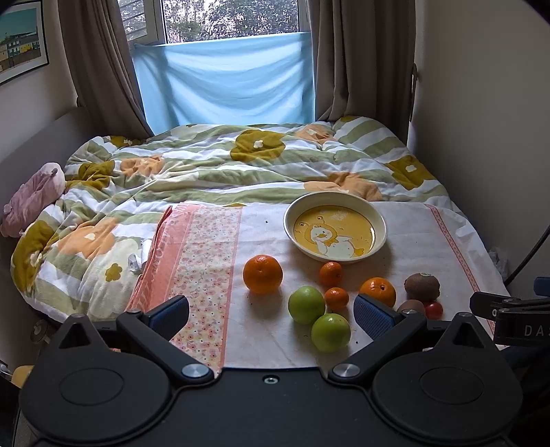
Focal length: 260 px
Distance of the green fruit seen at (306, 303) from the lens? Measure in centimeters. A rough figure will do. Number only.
34
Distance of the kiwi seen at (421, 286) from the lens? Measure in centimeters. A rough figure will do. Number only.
35
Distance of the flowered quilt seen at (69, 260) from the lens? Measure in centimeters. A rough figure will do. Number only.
67
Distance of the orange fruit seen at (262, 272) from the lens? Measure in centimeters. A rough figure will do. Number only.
38
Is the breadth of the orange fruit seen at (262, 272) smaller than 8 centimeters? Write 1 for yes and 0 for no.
1
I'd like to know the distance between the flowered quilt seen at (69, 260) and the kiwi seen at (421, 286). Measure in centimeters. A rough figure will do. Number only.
98
